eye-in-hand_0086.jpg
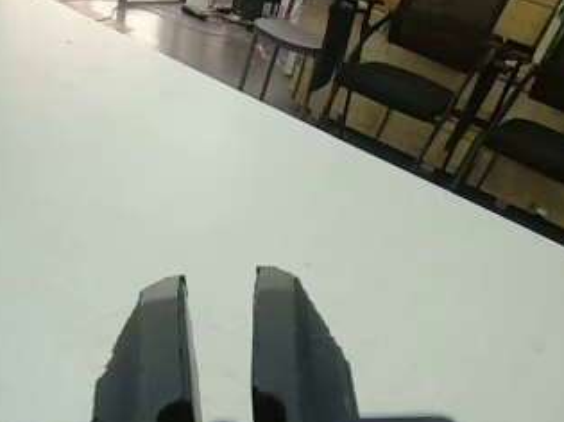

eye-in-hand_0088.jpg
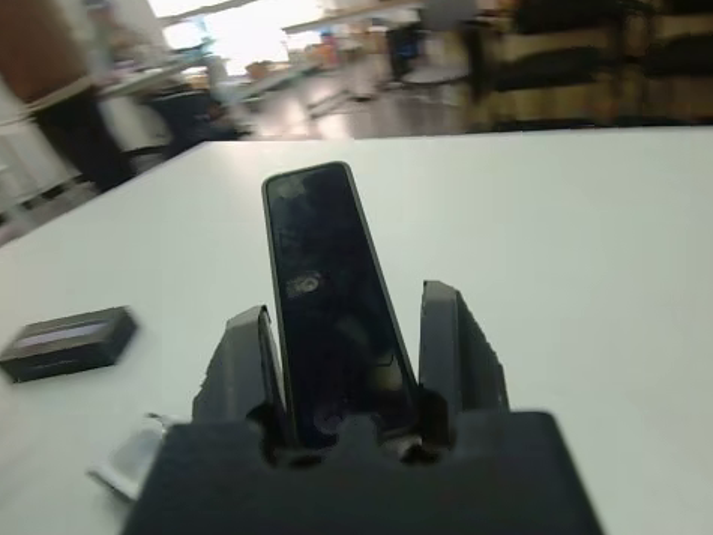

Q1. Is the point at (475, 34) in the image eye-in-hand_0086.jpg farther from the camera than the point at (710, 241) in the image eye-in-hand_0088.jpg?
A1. Yes.

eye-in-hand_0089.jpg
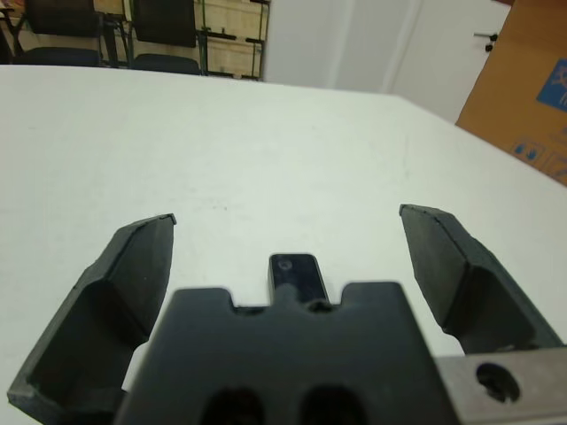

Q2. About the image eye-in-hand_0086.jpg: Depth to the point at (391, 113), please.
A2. Around 8.8 ft.

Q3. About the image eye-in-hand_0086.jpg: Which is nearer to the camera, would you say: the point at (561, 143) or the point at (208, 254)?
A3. The point at (208, 254).

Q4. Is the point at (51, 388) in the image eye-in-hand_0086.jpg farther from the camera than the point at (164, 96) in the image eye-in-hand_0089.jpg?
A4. No.

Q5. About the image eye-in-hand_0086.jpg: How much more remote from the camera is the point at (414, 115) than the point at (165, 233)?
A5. Around 6.1 ft.

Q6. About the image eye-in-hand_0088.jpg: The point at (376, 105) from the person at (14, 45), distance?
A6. Around 8.0 ft.

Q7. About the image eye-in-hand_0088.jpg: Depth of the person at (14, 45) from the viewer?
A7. Around 6.2 ft.

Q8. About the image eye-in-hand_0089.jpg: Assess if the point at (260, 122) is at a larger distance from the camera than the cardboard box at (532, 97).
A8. No.

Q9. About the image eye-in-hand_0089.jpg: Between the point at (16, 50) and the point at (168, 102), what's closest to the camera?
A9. The point at (168, 102).

